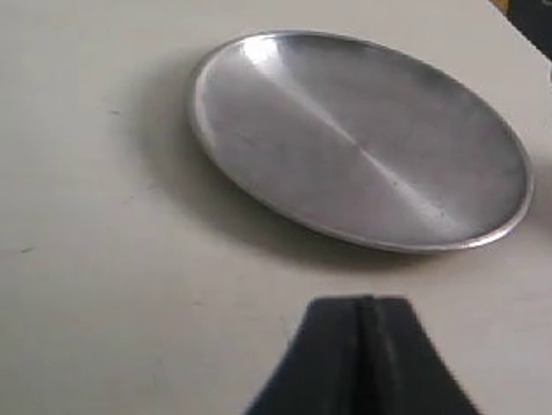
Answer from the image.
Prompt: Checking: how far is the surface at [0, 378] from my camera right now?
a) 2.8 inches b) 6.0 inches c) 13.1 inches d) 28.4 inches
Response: c

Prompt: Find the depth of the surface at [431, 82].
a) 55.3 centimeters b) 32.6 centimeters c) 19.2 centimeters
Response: a

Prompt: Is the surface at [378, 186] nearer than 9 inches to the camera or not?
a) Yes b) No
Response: b

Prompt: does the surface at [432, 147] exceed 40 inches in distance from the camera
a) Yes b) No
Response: b

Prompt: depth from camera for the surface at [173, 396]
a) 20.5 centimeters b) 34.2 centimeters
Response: b

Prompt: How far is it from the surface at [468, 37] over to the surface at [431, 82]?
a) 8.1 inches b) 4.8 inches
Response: b

